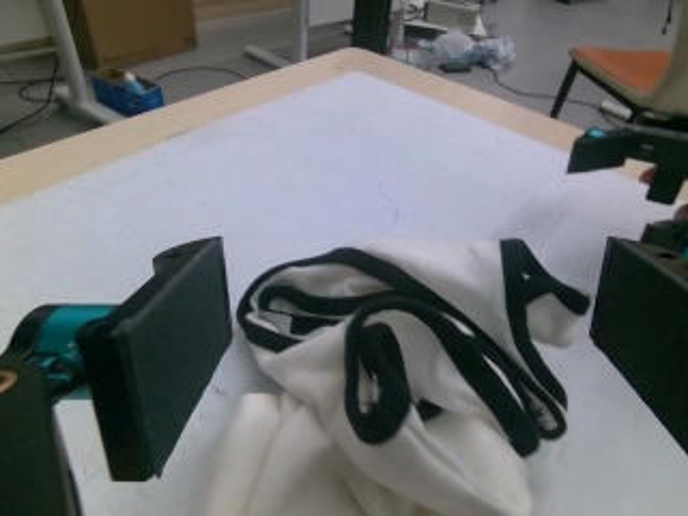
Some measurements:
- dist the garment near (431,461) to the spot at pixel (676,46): 146.4 cm
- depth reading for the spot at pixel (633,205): 39.1 cm
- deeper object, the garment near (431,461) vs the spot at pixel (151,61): the spot at pixel (151,61)
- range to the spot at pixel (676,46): 117.3 cm
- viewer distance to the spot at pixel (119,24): 196.8 cm
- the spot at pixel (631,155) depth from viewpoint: 28.8 cm
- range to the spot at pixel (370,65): 60.1 cm
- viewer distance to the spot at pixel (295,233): 32.5 cm
